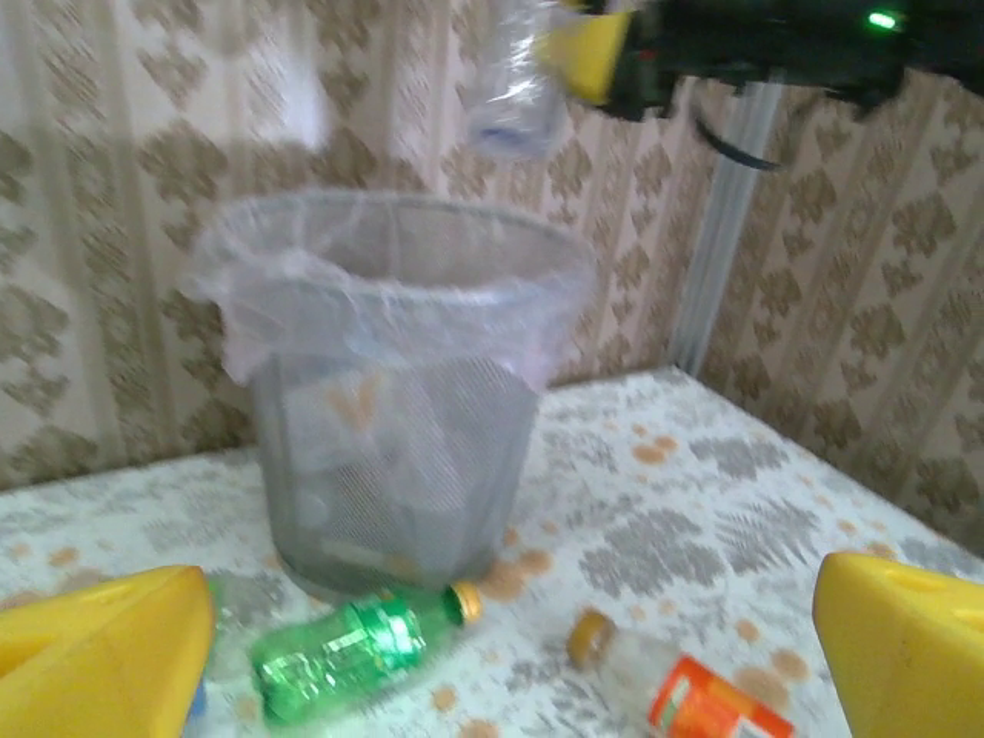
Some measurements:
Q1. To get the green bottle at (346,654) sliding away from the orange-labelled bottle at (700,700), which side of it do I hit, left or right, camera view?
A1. Right

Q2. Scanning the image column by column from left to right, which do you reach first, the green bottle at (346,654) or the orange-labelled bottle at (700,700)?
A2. The green bottle

